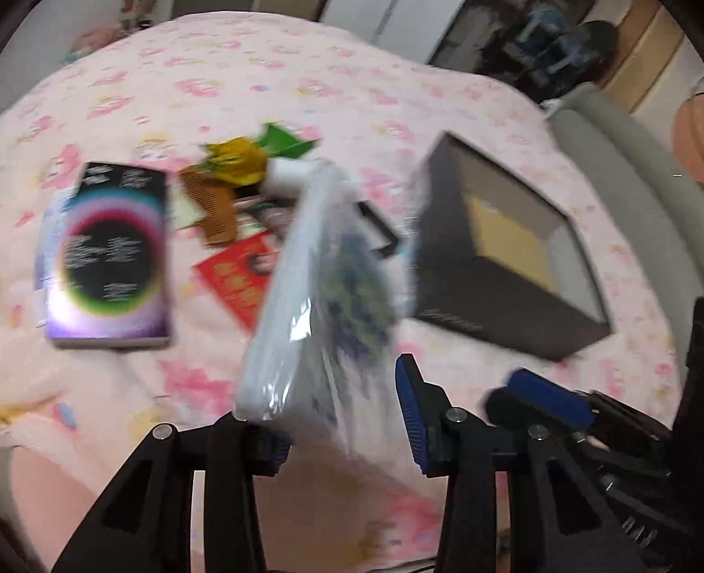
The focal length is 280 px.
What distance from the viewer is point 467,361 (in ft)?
0.90

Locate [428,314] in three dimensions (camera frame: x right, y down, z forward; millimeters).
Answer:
(76, 28, 271)

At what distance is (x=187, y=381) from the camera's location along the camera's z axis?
0.17 metres

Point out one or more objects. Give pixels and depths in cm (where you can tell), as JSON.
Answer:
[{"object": "brown comb", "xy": [213, 206], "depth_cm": 25.0}, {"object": "yellow-green wrapper", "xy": [245, 160], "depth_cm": 26.5}, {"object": "rainbow ring", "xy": [108, 257]}, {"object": "red packet", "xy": [241, 275], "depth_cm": 23.4}]

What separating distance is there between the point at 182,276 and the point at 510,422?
249 millimetres

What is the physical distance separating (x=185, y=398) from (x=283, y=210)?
0.20 m

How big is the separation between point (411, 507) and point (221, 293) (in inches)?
9.56

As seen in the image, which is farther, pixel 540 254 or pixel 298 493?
pixel 540 254

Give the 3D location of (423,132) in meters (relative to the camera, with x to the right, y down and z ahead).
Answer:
(0.152, -0.323, 0.515)

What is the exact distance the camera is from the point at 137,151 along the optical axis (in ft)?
0.79

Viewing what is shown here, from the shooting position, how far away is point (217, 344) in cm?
19.5

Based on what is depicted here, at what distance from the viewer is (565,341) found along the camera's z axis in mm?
281

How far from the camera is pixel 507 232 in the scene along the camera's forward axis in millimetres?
398

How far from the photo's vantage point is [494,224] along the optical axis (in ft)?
1.28

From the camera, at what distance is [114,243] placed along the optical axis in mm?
167

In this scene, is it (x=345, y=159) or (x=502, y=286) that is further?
(x=345, y=159)

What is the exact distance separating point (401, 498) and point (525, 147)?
944 mm

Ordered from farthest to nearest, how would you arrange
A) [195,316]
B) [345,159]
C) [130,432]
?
[345,159]
[195,316]
[130,432]
